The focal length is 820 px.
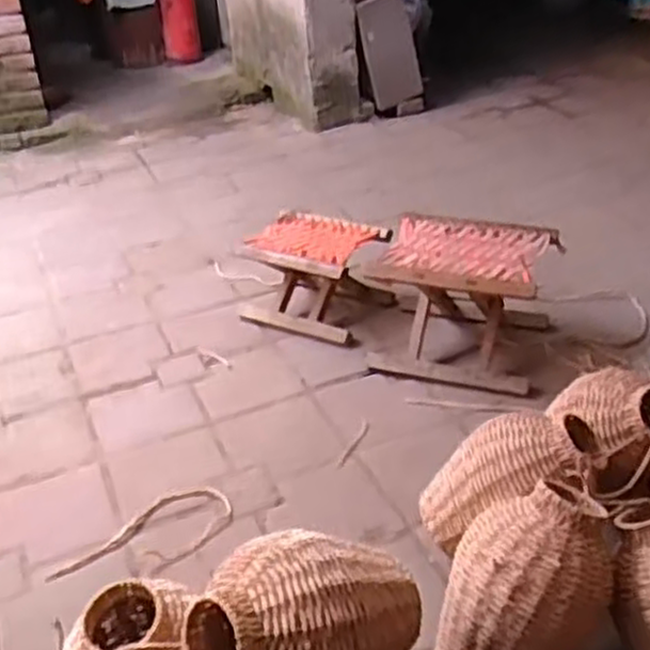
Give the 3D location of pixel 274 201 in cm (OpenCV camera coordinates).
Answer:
(-15.7, -38.8, 254.9)

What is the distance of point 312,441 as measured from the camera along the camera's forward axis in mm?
1496

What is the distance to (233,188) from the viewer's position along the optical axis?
2620 mm

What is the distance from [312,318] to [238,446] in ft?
1.415

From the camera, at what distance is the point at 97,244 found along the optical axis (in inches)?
90.87

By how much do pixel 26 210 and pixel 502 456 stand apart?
78.49 inches

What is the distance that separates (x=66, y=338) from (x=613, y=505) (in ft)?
4.264

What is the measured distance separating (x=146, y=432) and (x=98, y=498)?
0.605 ft

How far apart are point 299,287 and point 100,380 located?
49.5cm

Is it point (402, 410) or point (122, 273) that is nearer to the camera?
point (402, 410)

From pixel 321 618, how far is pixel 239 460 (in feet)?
2.317

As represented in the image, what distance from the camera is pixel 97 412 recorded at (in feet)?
5.312

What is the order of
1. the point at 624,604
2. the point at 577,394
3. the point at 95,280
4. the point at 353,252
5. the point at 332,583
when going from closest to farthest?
the point at 332,583
the point at 624,604
the point at 577,394
the point at 353,252
the point at 95,280

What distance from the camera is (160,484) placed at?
141.7 centimetres

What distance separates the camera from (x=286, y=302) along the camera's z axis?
6.154 ft

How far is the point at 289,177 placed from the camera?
276.4 cm

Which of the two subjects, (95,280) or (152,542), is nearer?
(152,542)

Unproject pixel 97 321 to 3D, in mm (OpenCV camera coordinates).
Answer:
(-538, -8, 1932)

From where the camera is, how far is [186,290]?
2027 mm

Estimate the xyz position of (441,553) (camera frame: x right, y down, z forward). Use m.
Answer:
(0.168, 0.329, 1.183)

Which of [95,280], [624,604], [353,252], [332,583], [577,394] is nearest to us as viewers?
[332,583]

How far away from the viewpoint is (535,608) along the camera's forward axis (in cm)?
89.4
